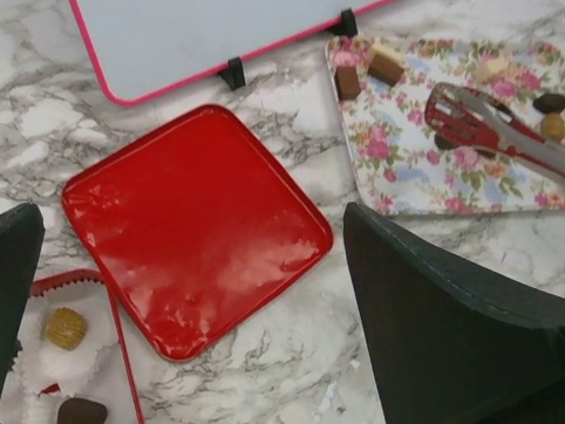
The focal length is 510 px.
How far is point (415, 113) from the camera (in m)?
0.538
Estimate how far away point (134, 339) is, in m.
0.397
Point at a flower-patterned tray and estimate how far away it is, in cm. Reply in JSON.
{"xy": [416, 179], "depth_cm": 49.7}
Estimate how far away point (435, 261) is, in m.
0.098
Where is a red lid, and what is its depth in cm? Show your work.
Location: (202, 228)
Edge pixels: (109, 286), (276, 161)
Apparent span = sqrt((276 - 109)^2 + (286 - 161)^2) = 209 px
Real span ≈ 18.9 cm
Depth = focal length * real span / apparent span = 510 * 18.9 / 209 = 46.1 cm
